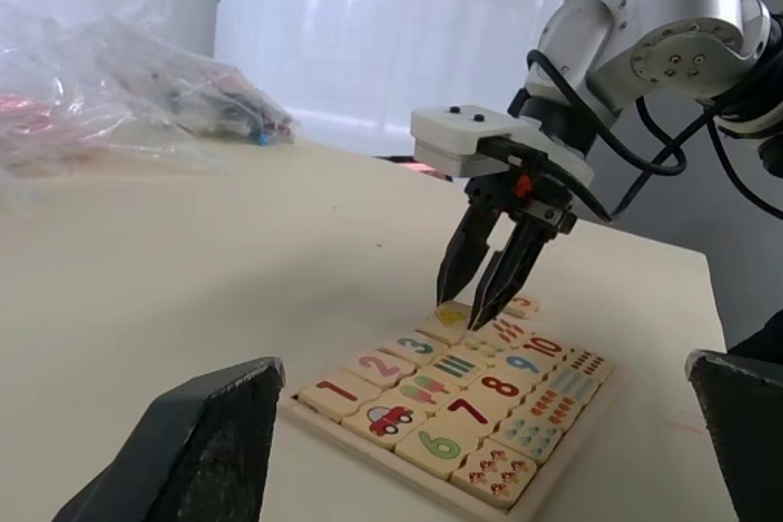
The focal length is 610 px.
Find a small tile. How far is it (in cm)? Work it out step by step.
Pixel: (436, 447)
Edges: (411, 432), (461, 460)
Size in pixels = sqrt((461 - 411)^2 + (460 - 432)^2) = 57 px
Real size: about 2.6 cm
Distance from the camera = focal length * real size / size in pixels = 610 * 2.6 / 57 = 27.8 cm
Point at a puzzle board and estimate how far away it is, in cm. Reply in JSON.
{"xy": [481, 416], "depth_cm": 30.1}
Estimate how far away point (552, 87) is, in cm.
35.0
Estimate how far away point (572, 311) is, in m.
0.479
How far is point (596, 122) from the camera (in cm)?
35.7
